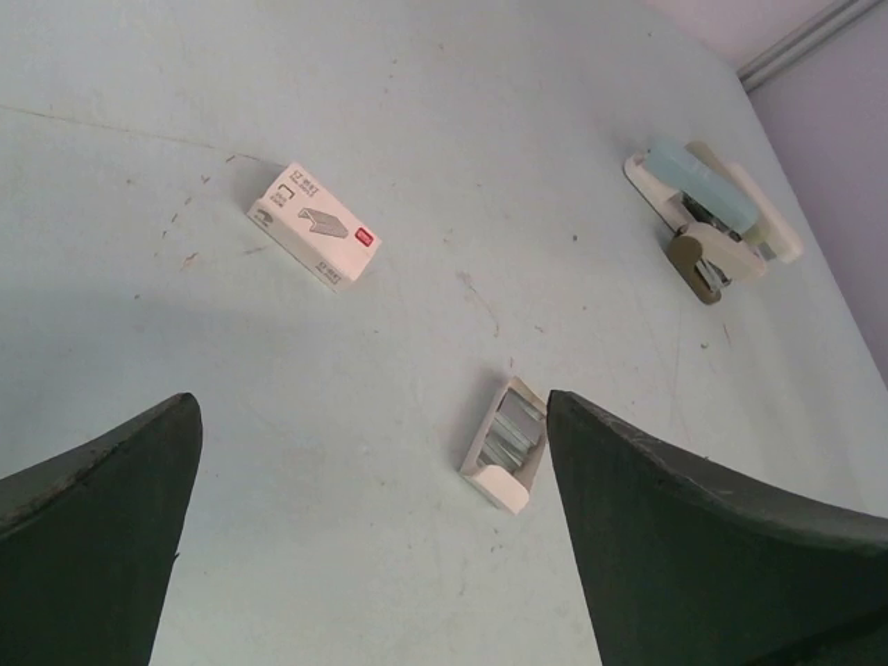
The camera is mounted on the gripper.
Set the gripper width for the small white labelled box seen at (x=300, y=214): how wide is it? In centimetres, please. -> Approx. 3 centimetres
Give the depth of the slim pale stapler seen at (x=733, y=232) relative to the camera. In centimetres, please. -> Approx. 49 centimetres
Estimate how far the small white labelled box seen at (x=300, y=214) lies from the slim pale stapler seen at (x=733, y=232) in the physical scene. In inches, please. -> Approx. 16 inches
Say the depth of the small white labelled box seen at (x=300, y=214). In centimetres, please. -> Approx. 26 centimetres
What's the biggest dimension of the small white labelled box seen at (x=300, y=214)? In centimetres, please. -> Approx. 5 centimetres
